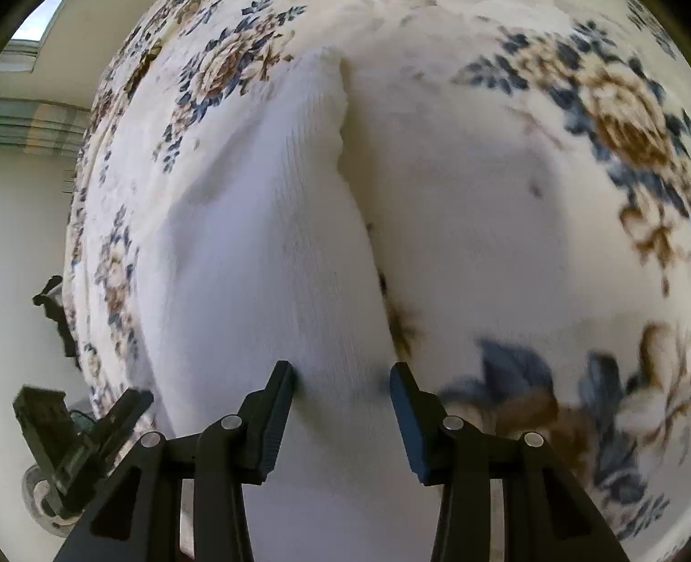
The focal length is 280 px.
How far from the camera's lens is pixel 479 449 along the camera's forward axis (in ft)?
0.194

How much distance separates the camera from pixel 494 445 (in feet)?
0.210

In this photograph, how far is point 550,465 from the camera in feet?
0.158

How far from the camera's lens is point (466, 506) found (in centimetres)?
4.2

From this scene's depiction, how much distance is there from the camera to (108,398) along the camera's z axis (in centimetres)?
25.2

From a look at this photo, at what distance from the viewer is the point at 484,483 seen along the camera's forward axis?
0.156 ft

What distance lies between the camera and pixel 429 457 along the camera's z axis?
6.4 cm

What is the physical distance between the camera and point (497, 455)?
61 millimetres
